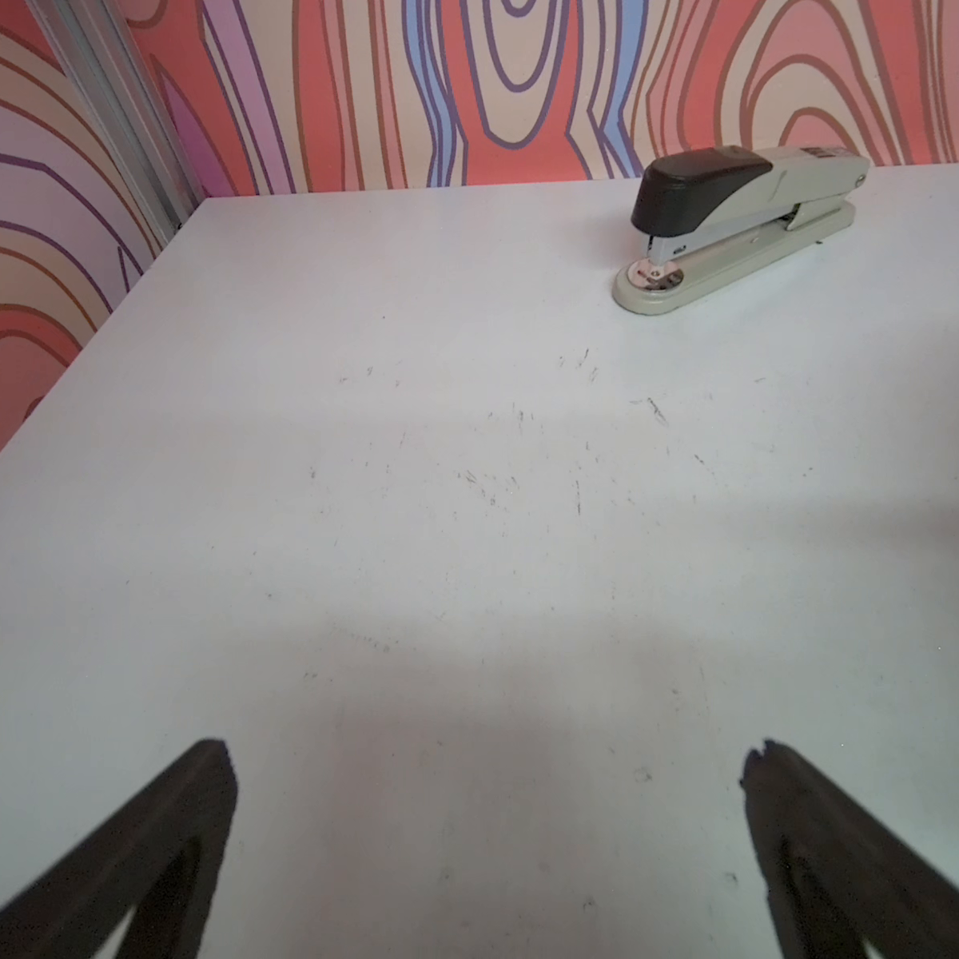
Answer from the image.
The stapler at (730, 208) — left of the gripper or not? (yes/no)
no

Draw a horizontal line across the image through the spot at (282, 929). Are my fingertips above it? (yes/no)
yes

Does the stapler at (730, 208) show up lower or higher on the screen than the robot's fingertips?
higher

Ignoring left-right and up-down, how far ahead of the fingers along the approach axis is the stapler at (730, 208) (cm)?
21.2 cm

